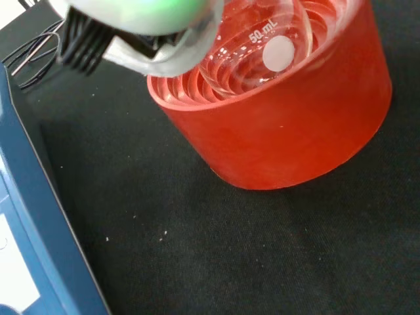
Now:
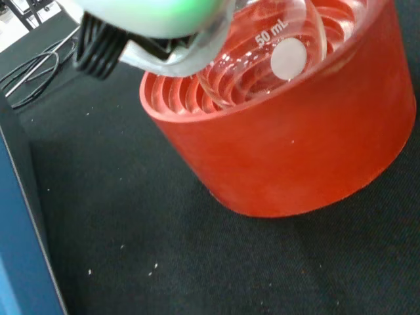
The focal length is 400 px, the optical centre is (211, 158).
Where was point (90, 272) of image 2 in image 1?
[107, 238]
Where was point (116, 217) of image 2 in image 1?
[127, 191]
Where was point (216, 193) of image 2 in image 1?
[216, 169]
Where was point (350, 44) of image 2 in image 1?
[330, 44]
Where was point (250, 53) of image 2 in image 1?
[245, 47]
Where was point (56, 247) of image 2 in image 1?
[74, 219]
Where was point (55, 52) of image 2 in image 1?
[56, 32]
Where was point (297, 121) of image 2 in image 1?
[286, 109]
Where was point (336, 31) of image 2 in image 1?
[321, 25]
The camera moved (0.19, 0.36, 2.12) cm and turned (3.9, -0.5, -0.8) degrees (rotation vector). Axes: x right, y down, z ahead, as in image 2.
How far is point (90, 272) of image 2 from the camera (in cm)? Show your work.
Match in image 1: (107, 238)
Lens distortion: small
With the camera's turn undone = (107, 238) rotated by (-3.9, 0.5, 0.8) degrees = (108, 265)
Disparity in x = 108 - 90 = 18 px
Pixels from centre = 108 - 211 = -103 px
Depth = (focal length * move right - pixels from centre * move ahead) / disparity = (400 * 0.19 - (-103) * 2.12) / 18 = (76 - (-218.36)) / 18 = 294.36 / 18 = 16.4 cm
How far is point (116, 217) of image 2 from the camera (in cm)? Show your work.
Match in image 1: (127, 191)
Lens distortion: small
With the camera's turn undone = (127, 191) rotated by (-3.9, 0.5, 0.8) degrees = (129, 217)
Disparity in x = 129 - 116 = 13 px
Pixels from centre = 129 - 211 = -82 px
Depth = (focal length * move right - pixels from centre * move ahead) / disparity = (400 * 0.19 - (-82) * 2.12) / 13 = (76 - (-173.84)) / 13 = 249.84 / 13 = 19.2 cm
